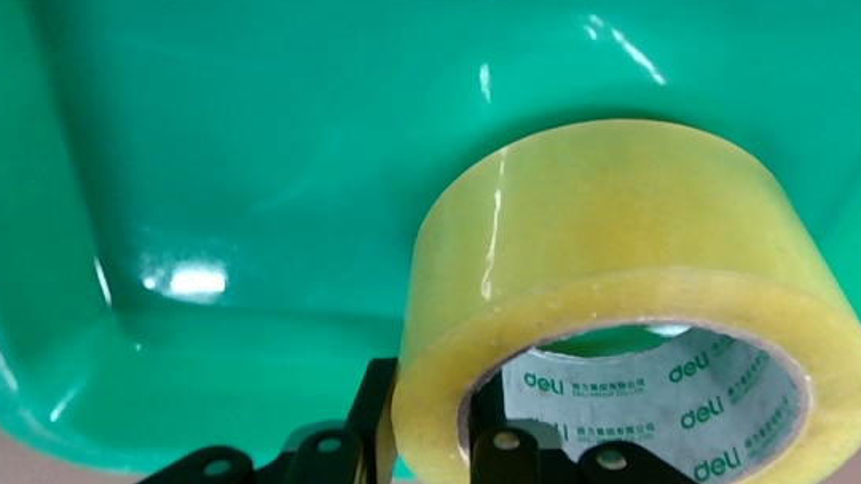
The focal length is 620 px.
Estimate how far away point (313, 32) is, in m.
0.14
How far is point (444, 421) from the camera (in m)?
0.14
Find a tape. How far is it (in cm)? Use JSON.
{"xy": [622, 269], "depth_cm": 11.2}
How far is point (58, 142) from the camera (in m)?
0.15
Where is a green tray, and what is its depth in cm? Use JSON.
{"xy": [236, 50], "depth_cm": 13.9}
